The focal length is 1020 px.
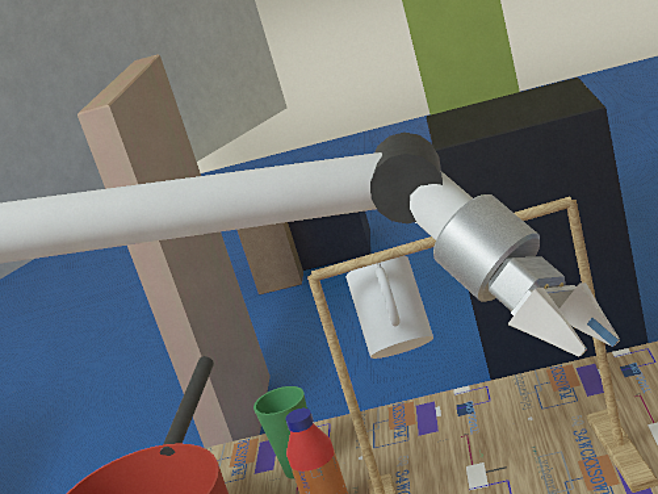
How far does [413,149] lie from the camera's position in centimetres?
86.6

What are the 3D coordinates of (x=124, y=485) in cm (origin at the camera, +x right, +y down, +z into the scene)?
(-25.2, 29.4, 127.0)

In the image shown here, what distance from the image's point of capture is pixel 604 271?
249.3 cm

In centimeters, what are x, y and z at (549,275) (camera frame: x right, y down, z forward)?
(17.9, 2.3, 82.0)

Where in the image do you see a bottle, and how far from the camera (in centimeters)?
(317, 473), 117.0 centimeters

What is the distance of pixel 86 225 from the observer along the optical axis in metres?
0.828

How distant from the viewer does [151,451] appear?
4.147 feet

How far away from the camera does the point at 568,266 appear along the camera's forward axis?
2.491m

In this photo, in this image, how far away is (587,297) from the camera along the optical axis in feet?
2.767

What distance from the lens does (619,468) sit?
113.4 centimetres

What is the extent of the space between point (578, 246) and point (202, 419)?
1.638m

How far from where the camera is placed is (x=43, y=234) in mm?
824

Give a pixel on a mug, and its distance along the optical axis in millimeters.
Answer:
(389, 308), 1054 millimeters
